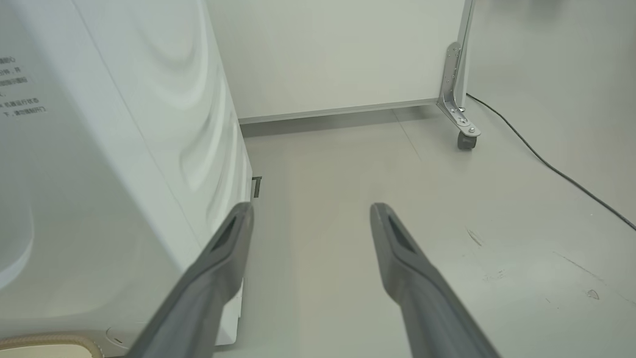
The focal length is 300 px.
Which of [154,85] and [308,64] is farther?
[308,64]

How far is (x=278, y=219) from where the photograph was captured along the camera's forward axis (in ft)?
2.225

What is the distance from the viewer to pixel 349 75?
2.794ft

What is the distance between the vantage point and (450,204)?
27.21 inches

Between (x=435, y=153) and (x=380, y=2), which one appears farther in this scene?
(x=435, y=153)

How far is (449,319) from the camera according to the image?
65 millimetres

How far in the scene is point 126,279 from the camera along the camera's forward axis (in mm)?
301

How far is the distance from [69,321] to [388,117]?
0.931 m

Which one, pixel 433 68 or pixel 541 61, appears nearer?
pixel 433 68

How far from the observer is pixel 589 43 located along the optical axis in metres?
1.388

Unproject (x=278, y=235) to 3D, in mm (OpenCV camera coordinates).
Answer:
(-85, 123, 641)

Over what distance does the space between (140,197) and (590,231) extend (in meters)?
0.783

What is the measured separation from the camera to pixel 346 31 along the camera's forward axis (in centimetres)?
77.3

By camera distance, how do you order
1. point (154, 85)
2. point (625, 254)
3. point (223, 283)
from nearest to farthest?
point (223, 283) → point (154, 85) → point (625, 254)

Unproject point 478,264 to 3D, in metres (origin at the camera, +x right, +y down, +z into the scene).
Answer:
(0.296, 0.159, 0.565)

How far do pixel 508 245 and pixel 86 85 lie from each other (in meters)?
0.689

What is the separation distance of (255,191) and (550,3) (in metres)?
2.348

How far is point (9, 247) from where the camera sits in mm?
275

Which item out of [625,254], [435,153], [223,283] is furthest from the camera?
[435,153]

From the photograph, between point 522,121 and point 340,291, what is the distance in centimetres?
78.8

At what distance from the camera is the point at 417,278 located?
0.076 meters

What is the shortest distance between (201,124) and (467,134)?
674 mm

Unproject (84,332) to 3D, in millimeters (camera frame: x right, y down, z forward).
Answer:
(-307, 203, 363)
